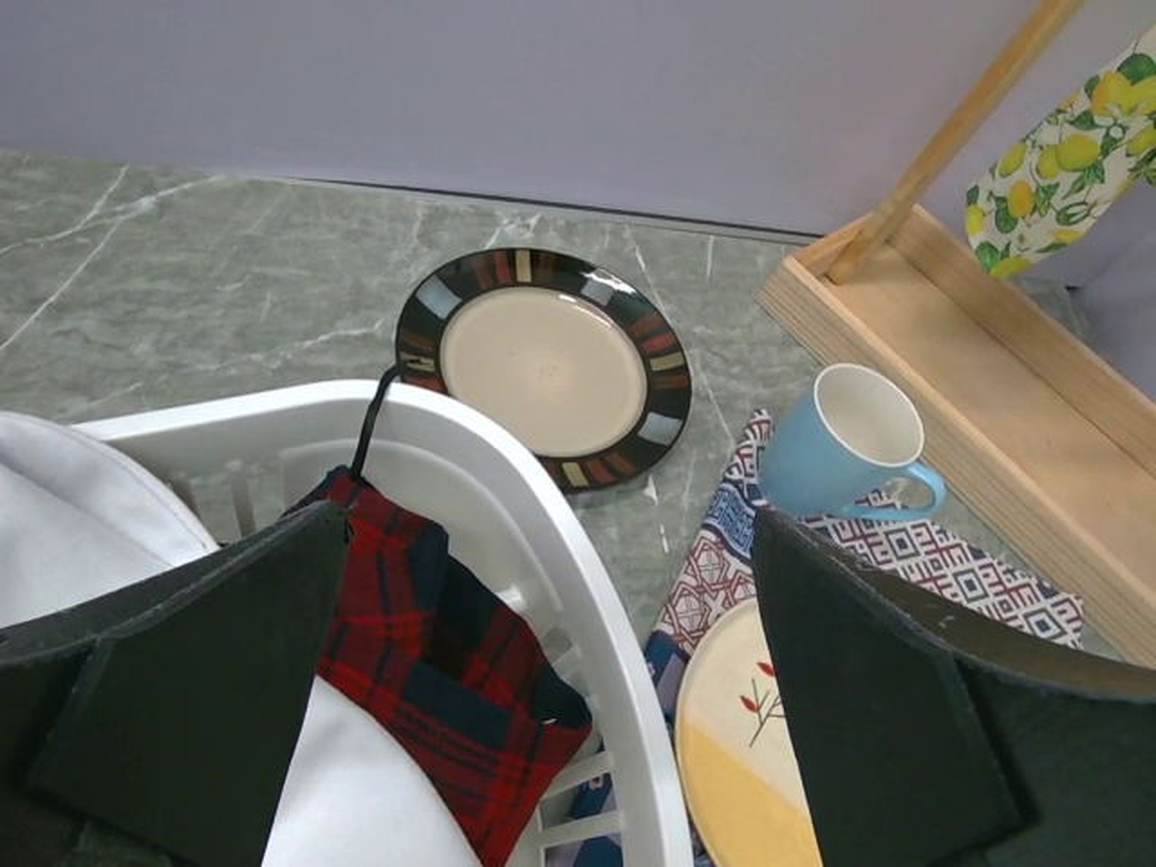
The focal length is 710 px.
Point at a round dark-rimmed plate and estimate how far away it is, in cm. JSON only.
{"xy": [531, 335], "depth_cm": 55.6}
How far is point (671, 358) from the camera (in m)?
0.56
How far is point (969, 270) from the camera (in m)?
0.73
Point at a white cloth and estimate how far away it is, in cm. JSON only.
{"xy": [91, 524], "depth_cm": 23.0}
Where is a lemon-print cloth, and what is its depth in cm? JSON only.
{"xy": [1041, 197], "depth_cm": 45.1}
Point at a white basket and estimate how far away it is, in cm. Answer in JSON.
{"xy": [443, 461], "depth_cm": 32.8}
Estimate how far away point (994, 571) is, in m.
0.56
